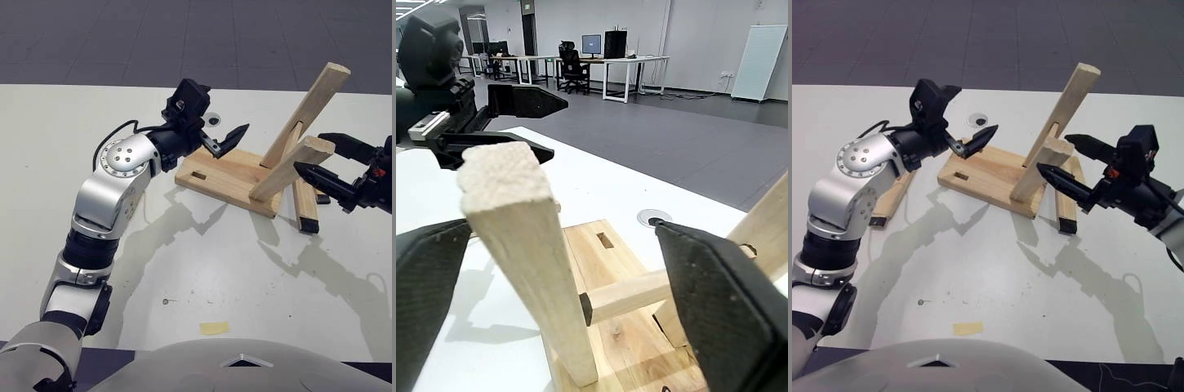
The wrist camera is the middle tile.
The crossbar at <629, 293> lies at roughly 16.4 cm from the camera.
The distance between the camera and the spot at pixel <521, 233> comes out to 6.3 cm.
The distance of the spot at pixel <439, 85> from the crossbar at <629, 293> is about 20.6 cm.
The real-world distance between the spot at pixel <417, 336> and the spot at pixel <440, 232> is approximately 2.9 cm.
